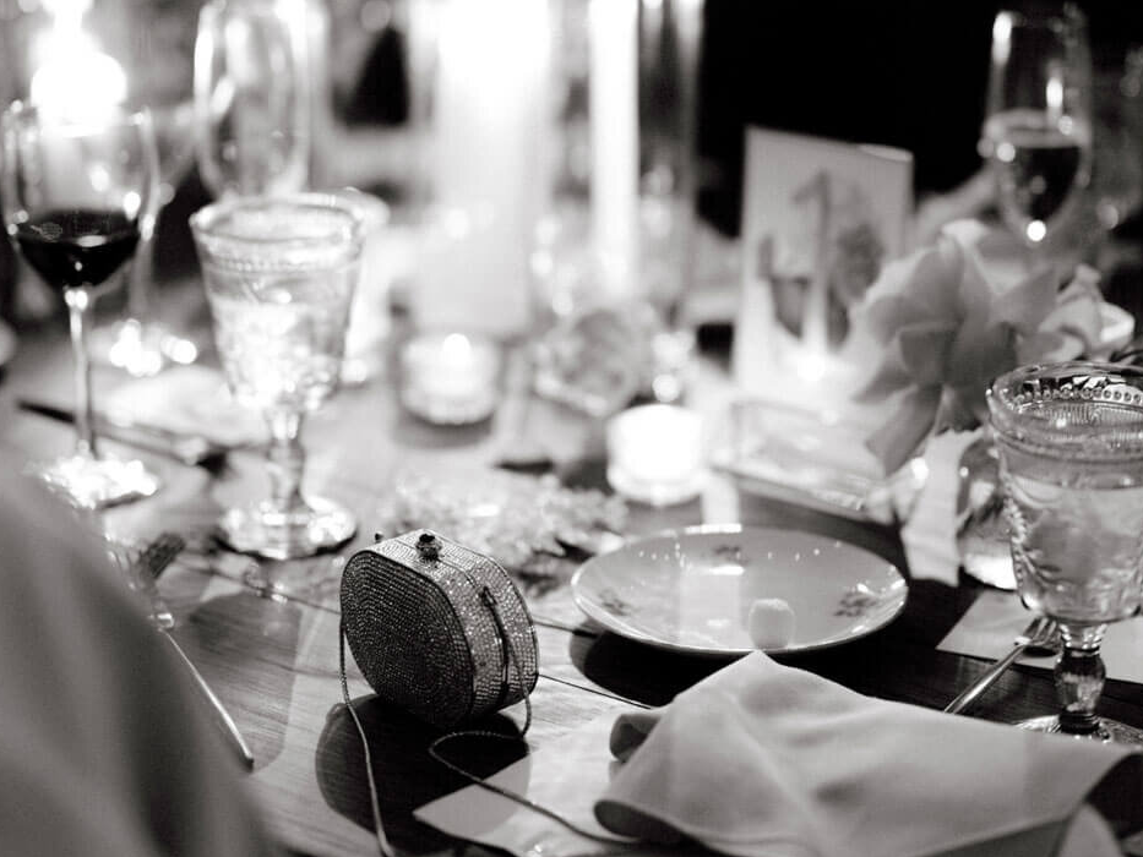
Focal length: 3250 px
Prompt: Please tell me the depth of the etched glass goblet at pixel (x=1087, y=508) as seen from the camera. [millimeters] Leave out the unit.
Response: 1241

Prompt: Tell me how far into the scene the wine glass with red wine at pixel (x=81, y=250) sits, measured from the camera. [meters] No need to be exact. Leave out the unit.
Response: 1.50

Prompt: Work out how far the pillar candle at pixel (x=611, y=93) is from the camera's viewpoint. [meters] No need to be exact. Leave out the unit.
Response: 1.79

